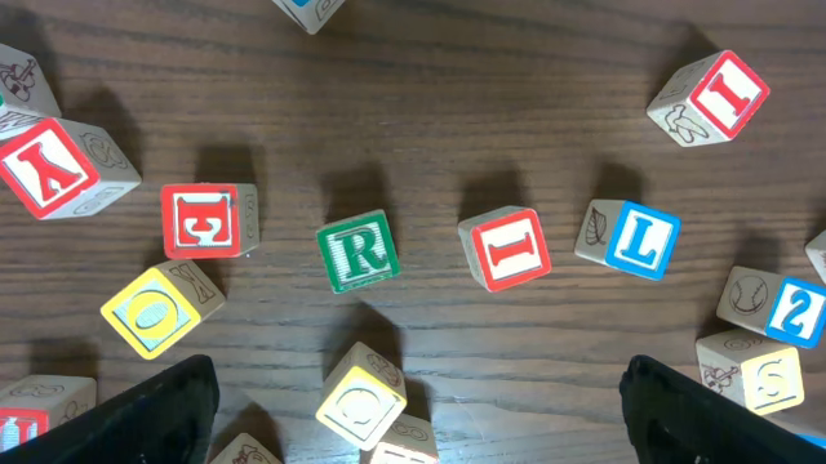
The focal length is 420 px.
### What's the grasp width for the green-edged cube at column 359, row 255?
0.029 metres wide.

